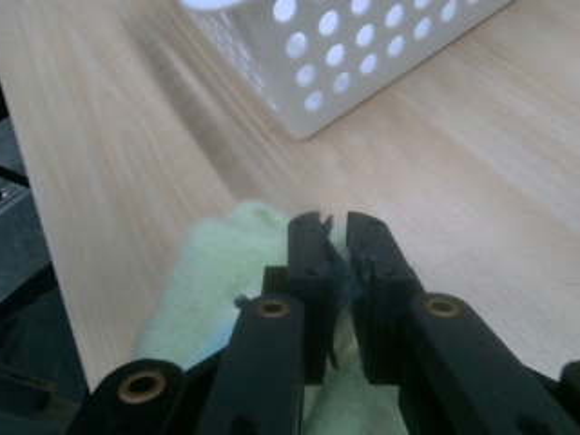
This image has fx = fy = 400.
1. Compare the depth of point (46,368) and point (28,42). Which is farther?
Point (28,42) is the more distant one.
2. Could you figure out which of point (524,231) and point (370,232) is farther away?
I think point (524,231).
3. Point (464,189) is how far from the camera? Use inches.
Maybe 6.3 in.
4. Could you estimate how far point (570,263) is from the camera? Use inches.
Somewhere near 5.4 in.
